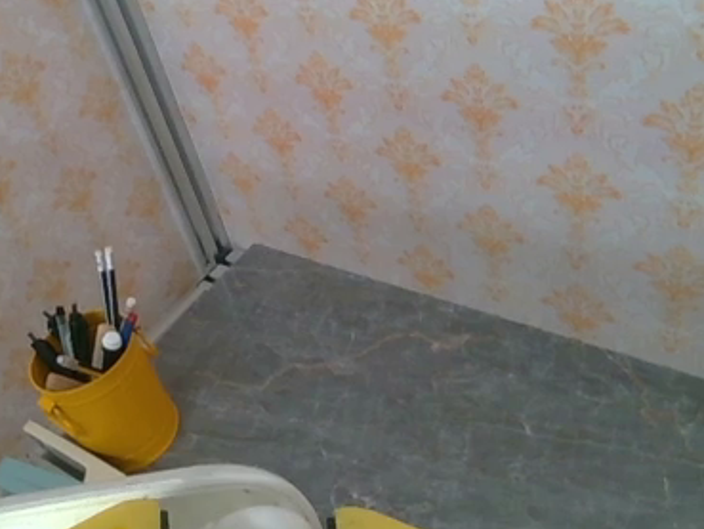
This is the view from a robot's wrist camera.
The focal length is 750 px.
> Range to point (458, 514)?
56.0 centimeters
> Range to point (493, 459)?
58.9 centimeters
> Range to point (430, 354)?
68.0 centimeters
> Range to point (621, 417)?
59.8 centimeters
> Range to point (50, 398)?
57.7 centimeters
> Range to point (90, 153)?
73.0 centimeters
